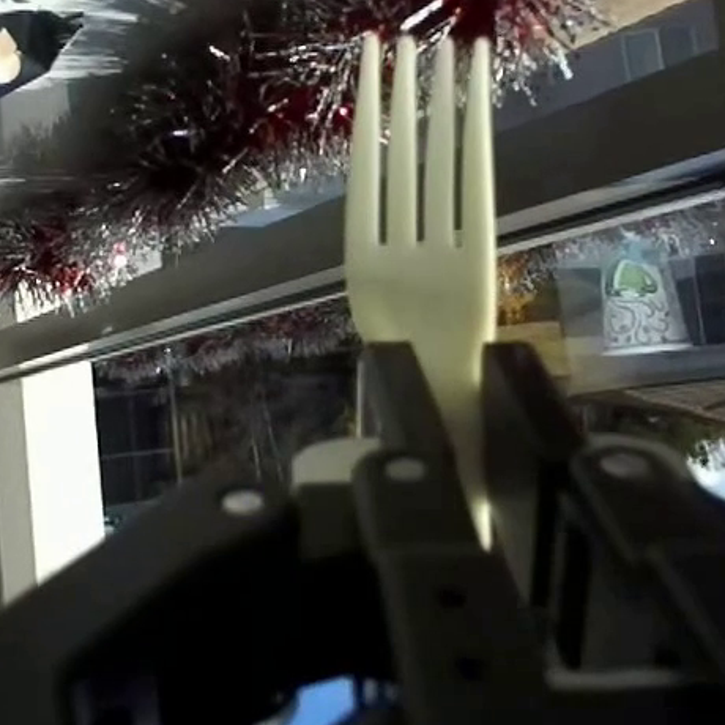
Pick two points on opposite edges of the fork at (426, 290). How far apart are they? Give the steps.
True size ≈ 2.3 cm
Endpoints: (347, 290), (495, 290)
Apparent size = 495 − 347 = 148 px
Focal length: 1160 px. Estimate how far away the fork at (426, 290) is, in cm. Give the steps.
Depth = focal length × true size ÷ apparent size = 1160 × 2.3 ÷ 148 = 18.0 cm
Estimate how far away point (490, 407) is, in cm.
15.7
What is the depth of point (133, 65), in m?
0.49
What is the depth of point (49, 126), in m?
0.56
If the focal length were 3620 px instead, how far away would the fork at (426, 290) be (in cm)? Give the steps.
Depth = focal length × true size ÷ apparent size = 3620 × 2.3 ÷ 148 = 56.3 cm
